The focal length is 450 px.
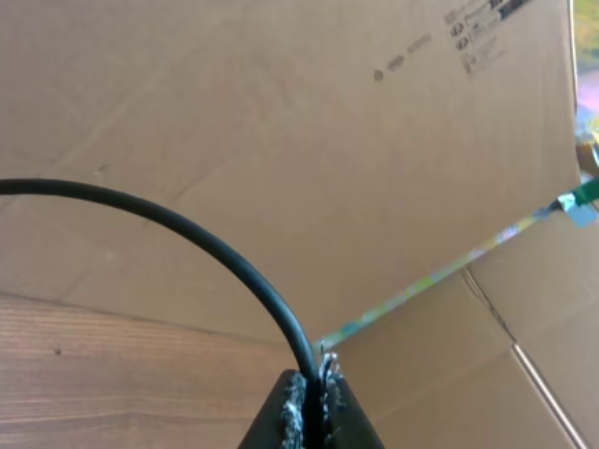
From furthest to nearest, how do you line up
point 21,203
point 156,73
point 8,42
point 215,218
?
point 215,218, point 21,203, point 156,73, point 8,42

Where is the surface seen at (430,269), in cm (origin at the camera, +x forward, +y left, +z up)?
(102.9, -30.6, -10.5)

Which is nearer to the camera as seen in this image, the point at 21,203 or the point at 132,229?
the point at 21,203

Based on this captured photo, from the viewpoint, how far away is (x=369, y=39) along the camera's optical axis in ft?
1.54

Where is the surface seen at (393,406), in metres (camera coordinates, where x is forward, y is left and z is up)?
(1.048, -0.225, -0.436)

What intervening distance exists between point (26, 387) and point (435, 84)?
1.973 feet

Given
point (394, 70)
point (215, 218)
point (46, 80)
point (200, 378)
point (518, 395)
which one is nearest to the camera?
point (46, 80)

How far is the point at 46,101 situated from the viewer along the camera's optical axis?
400 mm

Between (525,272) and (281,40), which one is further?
(525,272)

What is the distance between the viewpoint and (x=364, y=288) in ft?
3.19

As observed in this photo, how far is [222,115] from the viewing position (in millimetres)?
479

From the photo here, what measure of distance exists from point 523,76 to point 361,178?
0.26 metres

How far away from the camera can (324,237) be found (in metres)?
0.74

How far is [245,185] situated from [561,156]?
62.4 centimetres

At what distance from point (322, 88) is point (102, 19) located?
227 millimetres

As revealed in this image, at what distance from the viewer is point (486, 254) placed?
1054 mm

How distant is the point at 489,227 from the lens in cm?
96.4

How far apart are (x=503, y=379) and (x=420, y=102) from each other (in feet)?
2.24

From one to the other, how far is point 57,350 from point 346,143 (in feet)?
1.49

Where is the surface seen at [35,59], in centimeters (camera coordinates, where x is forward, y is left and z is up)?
(37.0, 21.2, 13.2)

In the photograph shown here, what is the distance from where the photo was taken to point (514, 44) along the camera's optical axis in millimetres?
549

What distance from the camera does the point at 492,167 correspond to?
766mm

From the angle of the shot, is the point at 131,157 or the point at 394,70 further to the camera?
the point at 394,70
